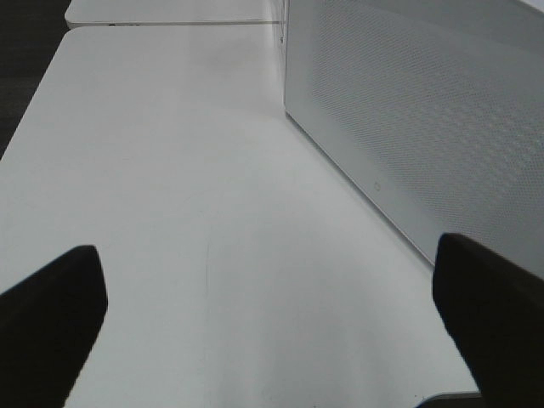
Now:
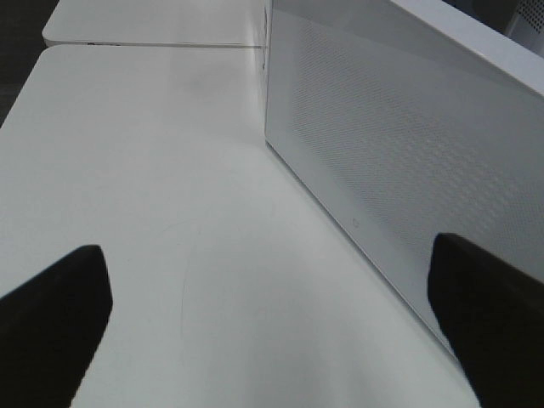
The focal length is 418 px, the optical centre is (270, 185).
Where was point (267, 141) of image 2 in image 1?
[287, 112]
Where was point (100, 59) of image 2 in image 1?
[121, 39]
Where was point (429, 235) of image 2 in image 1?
[453, 192]
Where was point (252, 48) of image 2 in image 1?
[271, 23]
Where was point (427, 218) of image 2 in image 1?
[450, 174]
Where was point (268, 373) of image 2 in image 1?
[290, 333]
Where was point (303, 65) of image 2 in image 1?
[321, 27]
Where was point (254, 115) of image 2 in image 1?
[273, 88]
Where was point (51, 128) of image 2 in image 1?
[75, 106]
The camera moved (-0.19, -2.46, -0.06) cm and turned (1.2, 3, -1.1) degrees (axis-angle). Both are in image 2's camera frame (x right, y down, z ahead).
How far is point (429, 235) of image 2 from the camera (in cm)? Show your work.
Same point in image 1: (453, 192)
Lens distortion: small
Corrected for the turn = (453, 192) rotated by (-1.2, -3, 1.1) degrees = (427, 204)
Shift in y = 204 - 235 = -31 px
Pixels from centre = 204 - 185 = 19 px
Depth = (focal length * move down - pixels from centre * move ahead) / shift = (418 * (-2.46) - 19 * (-0.06)) / (-31) = (-1028.28 - (-1.14)) / (-31) = -1027.14 / (-31) = 33.1 cm
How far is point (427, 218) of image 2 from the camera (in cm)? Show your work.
Same point in image 1: (450, 174)
Lens distortion: small
Corrected for the turn = (450, 174) rotated by (-1.2, -3, 1.1) degrees = (425, 186)
Shift in y = 186 - 218 = -32 px
Pixels from centre = 186 - 185 = 1 px
Depth = (focal length * move down - pixels from centre * move ahead) / shift = (418 * (-2.46) - 1 * (-0.06)) / (-32) = (-1028.28 - (-0.06)) / (-32) = -1028.22 / (-32) = 32.1 cm
